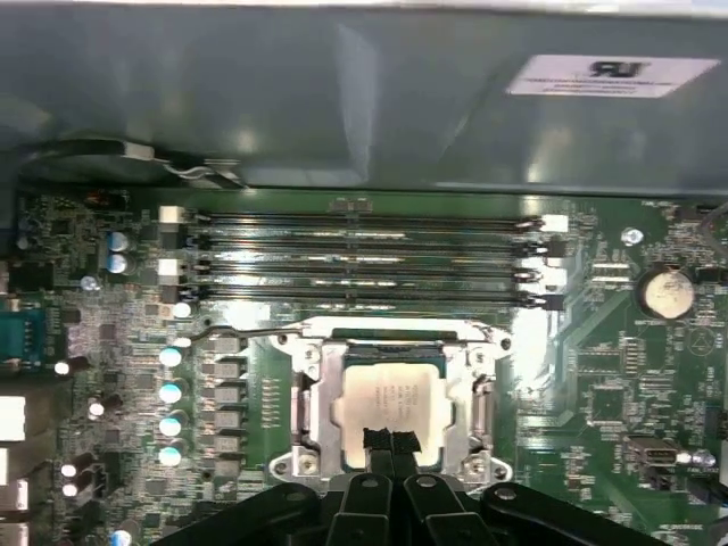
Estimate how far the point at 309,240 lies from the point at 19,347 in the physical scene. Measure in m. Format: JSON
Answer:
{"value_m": 0.128}
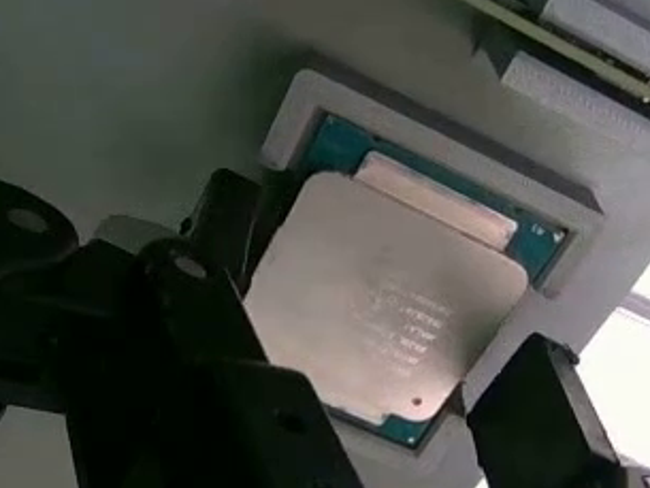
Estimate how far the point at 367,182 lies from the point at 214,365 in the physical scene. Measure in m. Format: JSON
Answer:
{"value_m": 0.059}
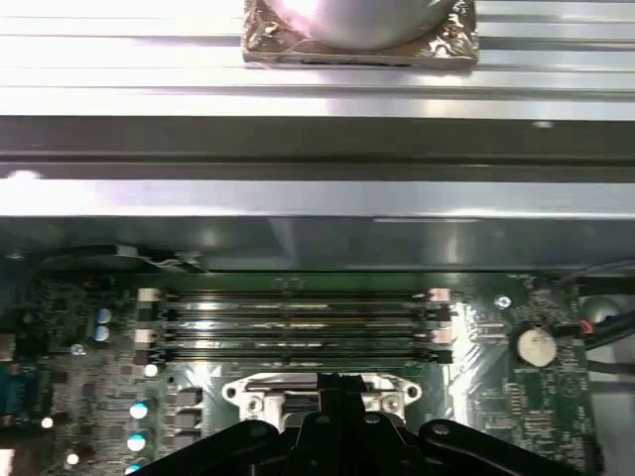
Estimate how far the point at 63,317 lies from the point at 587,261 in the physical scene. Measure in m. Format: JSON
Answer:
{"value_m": 0.272}
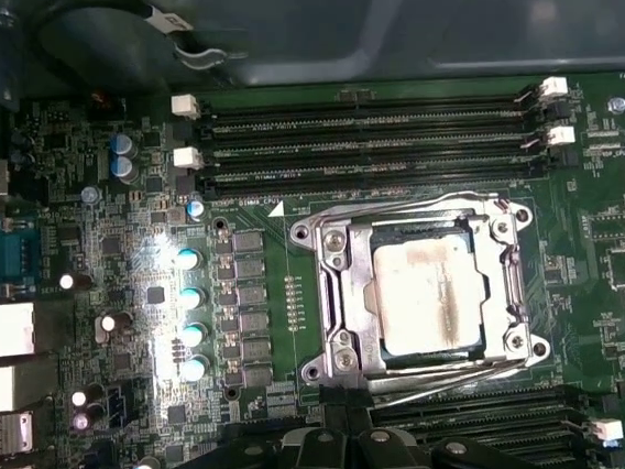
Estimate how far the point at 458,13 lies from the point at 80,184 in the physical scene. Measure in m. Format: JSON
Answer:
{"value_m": 0.157}
